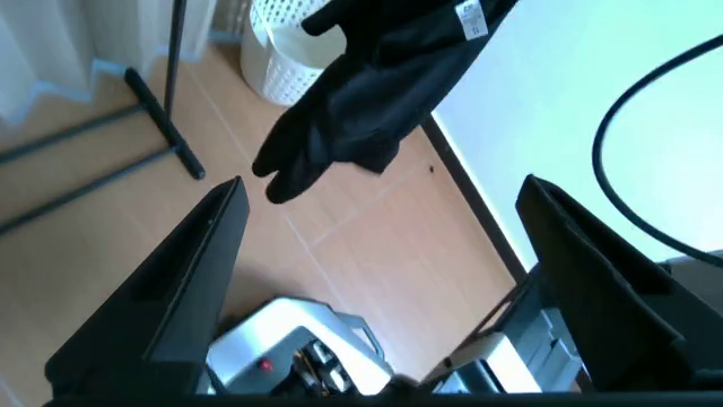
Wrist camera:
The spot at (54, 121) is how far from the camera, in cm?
It's 106.8 cm away.
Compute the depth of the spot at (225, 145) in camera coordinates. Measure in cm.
Close to 129.9 cm.
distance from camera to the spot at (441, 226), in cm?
Depth: 169.9 cm.
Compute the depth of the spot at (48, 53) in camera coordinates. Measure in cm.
The spot at (48, 53) sits about 91.7 cm away.
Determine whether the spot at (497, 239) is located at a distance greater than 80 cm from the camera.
Yes
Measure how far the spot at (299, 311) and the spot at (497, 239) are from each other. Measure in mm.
Roughly 1161 mm.
